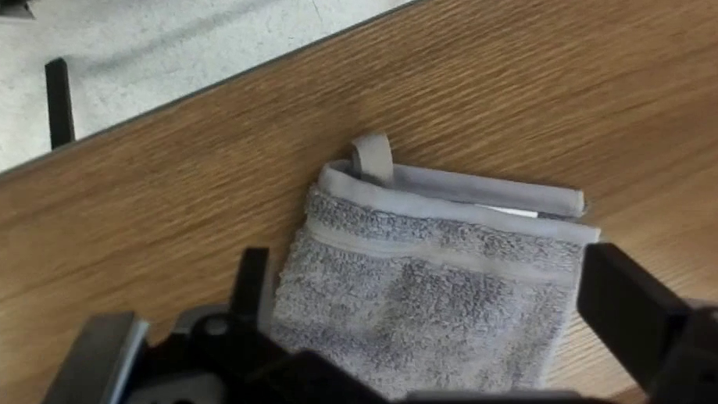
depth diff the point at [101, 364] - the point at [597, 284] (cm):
-5.4
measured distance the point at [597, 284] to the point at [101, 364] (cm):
11.9
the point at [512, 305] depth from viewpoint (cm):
33.8
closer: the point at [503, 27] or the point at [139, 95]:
point at [503, 27]
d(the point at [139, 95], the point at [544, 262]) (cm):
83.3
